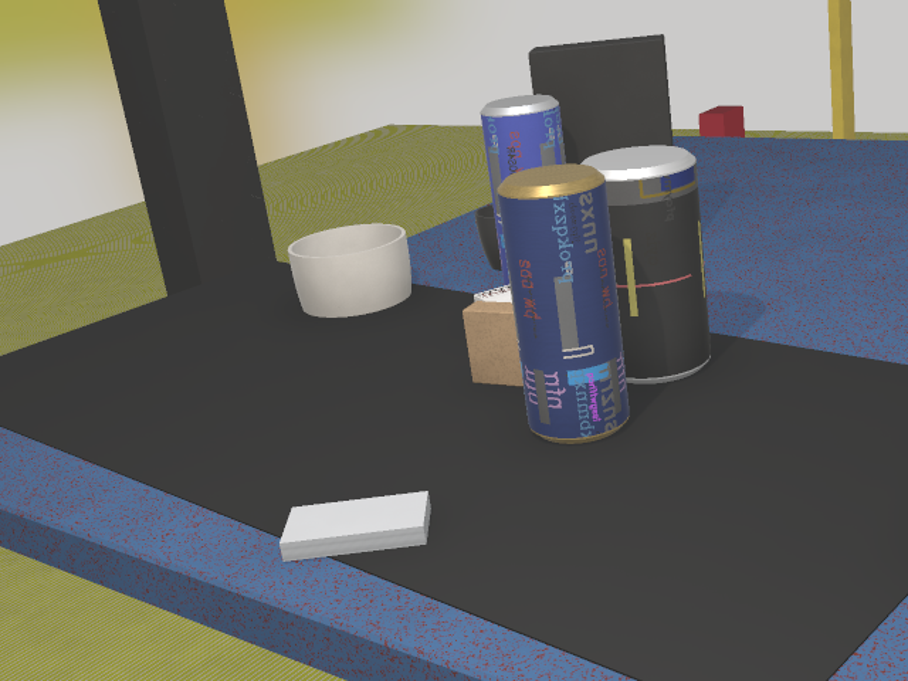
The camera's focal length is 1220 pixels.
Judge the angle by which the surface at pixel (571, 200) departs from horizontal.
89°

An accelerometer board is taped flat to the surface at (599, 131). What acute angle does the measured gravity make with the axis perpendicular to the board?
90°

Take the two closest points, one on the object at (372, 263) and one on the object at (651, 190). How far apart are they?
8 in

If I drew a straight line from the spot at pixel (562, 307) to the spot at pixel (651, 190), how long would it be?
4 in

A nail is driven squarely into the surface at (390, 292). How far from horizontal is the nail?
6°

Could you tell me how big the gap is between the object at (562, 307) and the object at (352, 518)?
3 in

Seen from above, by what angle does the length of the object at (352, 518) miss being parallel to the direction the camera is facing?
85°

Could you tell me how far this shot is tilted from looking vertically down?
71°

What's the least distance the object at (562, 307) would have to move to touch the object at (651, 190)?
1 in

